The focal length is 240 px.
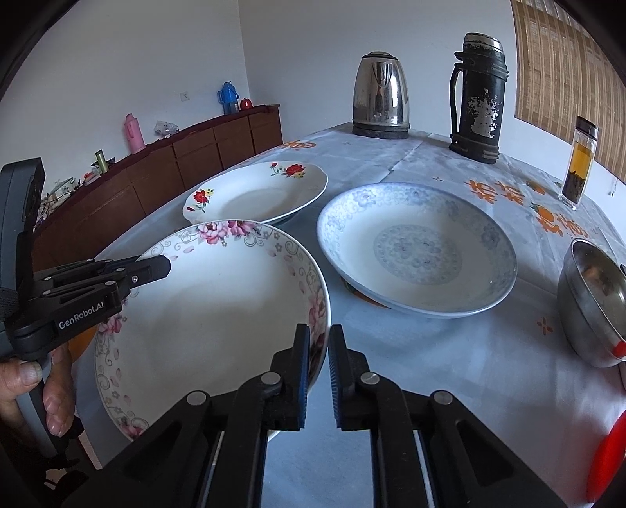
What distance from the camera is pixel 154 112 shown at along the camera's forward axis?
1.44 meters

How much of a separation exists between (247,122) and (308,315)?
2.28 m

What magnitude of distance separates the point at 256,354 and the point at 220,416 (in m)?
0.08

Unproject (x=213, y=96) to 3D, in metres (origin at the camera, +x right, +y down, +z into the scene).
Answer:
(-1.041, -1.759, 1.819)

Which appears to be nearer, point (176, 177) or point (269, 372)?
point (269, 372)

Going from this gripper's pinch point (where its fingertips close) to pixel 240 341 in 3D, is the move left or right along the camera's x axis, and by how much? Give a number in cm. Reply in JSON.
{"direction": "left", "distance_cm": 5.1}

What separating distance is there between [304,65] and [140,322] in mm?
2361

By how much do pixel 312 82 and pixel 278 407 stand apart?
235.3 centimetres

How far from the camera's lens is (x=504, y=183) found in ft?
1.09

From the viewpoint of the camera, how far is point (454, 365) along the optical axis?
12.7cm

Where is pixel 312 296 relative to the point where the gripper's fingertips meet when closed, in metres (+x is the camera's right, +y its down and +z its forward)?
(-0.003, -0.020, 0.012)

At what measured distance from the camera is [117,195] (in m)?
1.20

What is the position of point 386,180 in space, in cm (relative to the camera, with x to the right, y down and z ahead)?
(10.5, -13.1, 32.7)

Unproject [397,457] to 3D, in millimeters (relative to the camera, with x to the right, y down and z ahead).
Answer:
(20, 46, 42)

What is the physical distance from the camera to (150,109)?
138.7 centimetres

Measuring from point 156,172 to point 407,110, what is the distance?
5.604ft

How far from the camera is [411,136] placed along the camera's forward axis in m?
0.56

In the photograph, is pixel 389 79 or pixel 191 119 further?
pixel 191 119

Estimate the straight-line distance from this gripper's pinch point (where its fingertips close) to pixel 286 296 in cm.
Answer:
3.9

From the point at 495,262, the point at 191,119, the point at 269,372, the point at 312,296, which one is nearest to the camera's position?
the point at 269,372

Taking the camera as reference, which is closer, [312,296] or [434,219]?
[312,296]

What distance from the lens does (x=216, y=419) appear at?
6.3 centimetres

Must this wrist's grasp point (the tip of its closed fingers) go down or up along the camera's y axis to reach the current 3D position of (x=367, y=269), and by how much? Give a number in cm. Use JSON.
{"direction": "up", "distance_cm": 3.6}

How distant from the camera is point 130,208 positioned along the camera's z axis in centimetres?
133.2

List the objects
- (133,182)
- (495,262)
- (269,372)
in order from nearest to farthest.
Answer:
(269,372) < (495,262) < (133,182)

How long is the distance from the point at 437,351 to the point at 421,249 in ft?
0.33

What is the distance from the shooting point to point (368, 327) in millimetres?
156
